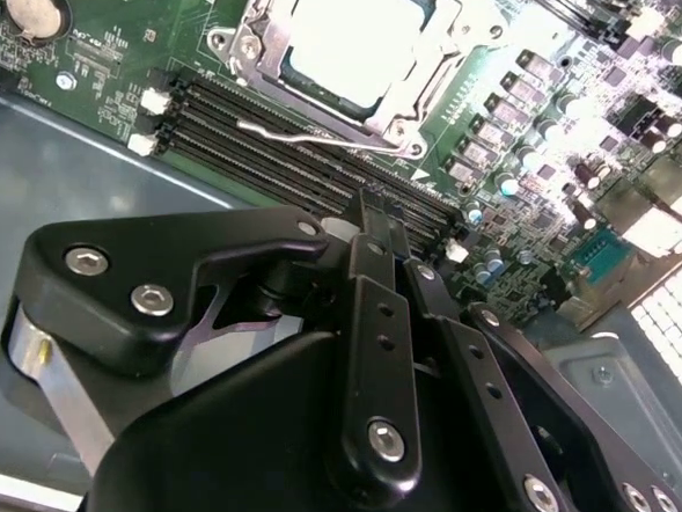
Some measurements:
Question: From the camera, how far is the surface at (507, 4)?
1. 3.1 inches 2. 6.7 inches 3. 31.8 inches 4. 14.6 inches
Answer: 2

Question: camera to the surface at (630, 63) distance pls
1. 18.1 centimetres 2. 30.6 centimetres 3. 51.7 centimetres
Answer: 1

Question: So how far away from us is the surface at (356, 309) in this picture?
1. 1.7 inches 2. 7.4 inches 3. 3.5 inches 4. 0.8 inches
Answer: 3

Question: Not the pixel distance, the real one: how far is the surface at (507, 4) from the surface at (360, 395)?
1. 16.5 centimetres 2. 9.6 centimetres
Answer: 1

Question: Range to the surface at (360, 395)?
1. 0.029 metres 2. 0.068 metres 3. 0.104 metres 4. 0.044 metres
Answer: 2

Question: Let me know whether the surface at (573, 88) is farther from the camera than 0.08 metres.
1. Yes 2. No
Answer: 1

